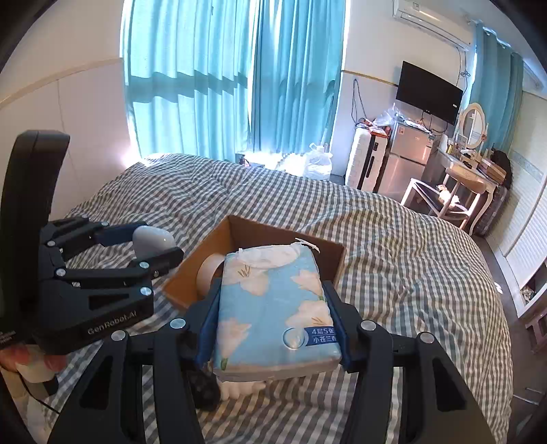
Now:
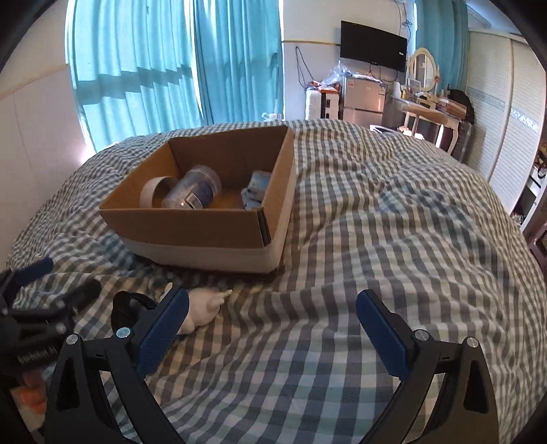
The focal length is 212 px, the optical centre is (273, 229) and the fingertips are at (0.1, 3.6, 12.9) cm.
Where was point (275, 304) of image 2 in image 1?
[299, 397]
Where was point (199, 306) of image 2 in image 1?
[246, 386]
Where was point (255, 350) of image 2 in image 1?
[280, 422]
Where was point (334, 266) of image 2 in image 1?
[343, 383]
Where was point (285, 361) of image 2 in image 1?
[299, 434]
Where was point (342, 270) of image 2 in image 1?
[347, 387]
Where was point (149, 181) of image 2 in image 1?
[208, 260]
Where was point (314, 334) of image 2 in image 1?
[319, 422]
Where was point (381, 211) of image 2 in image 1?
[394, 327]
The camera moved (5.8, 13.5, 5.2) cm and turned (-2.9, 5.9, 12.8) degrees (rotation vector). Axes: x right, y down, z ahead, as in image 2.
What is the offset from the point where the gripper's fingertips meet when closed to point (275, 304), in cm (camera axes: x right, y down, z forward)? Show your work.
Match in image 1: (299, 397)
Lens distortion: too large to triangulate
Estimated depth ≈ 18.0 cm
Right of the camera ≈ 0.2 cm
Down from the camera ≈ 6.7 cm
Offset = (right, down, depth) - fingertips = (0.2, 6.7, 18.0) - (0.1, 3.6, 12.9) = (0.1, 3.1, 5.1) cm
Between the fingers? no
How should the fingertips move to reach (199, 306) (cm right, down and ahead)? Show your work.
Match in image 1: (246, 386)
Lens distortion: too large to triangulate
Estimated depth ≈ 18.5 cm
Right of the camera ≈ -7.1 cm
Down from the camera ≈ 7.4 cm
Offset = (right, down, depth) - fingertips = (-7.1, 7.4, 18.5) - (0.1, 3.6, 12.9) = (-7.2, 3.8, 5.6) cm
Between the fingers? no
